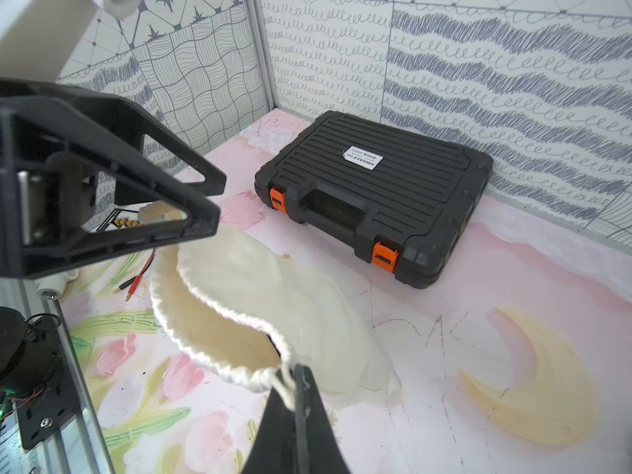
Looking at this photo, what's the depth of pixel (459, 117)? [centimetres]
That's 52.9 centimetres.

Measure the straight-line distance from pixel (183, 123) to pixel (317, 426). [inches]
Somewhere around 30.9 inches.

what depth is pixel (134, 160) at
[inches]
Pixel (134, 160) sits about 4.0 inches away.

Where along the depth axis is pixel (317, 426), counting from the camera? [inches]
Roughly 2.7 inches.

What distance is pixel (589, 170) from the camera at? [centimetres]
45.6 centimetres, roughly.

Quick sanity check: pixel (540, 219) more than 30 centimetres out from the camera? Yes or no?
Yes.

